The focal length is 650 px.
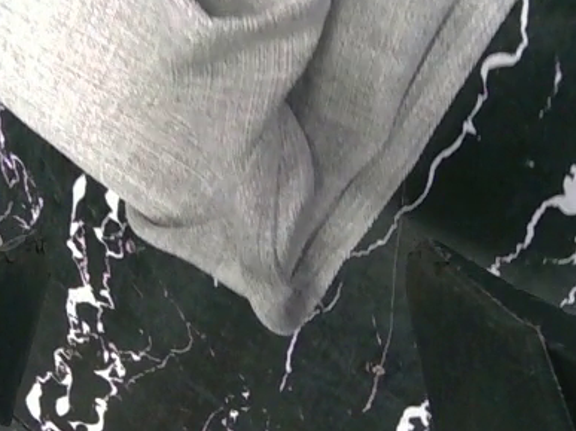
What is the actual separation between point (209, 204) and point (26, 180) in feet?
0.328

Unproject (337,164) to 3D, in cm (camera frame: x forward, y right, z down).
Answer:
(16.9, 1.3, -1.4)

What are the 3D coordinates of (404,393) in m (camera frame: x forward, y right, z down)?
(0.202, 0.035, 0.054)

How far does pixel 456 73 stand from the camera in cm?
15.0

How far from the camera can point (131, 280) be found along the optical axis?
233mm

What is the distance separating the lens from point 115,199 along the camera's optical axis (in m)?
0.218

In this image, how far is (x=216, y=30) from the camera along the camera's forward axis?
140 mm

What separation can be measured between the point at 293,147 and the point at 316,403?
10.1cm

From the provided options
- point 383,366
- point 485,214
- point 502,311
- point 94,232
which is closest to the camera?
point 502,311

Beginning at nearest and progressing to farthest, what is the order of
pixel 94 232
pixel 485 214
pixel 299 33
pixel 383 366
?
pixel 299 33 < pixel 485 214 < pixel 383 366 < pixel 94 232

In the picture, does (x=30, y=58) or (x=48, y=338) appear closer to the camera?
(x=30, y=58)

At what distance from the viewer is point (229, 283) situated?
18.5 centimetres

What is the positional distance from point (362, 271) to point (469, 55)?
0.069m

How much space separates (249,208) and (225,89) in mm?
30

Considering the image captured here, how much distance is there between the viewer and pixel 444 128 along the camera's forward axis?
0.521 ft

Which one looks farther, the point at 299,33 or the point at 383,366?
the point at 383,366

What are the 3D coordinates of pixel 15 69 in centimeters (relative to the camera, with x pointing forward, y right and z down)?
(18.1, -7.9, -4.3)

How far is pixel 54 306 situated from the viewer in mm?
261

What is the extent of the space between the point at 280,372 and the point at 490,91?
119 mm

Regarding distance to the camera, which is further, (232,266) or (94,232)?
(94,232)

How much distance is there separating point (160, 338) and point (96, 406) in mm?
65

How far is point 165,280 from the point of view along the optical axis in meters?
0.225

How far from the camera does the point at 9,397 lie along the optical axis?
5.06 inches
